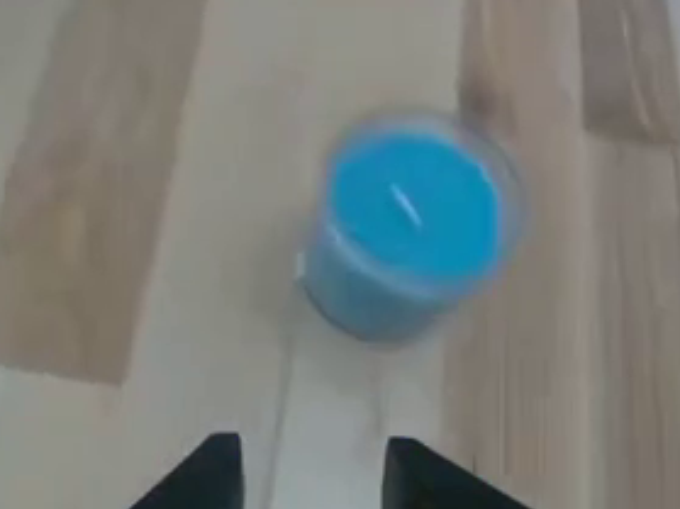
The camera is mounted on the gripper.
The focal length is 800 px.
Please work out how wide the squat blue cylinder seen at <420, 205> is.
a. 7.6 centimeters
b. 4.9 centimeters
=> b. 4.9 centimeters
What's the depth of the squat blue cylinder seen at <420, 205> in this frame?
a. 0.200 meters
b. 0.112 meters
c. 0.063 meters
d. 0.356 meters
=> a. 0.200 meters
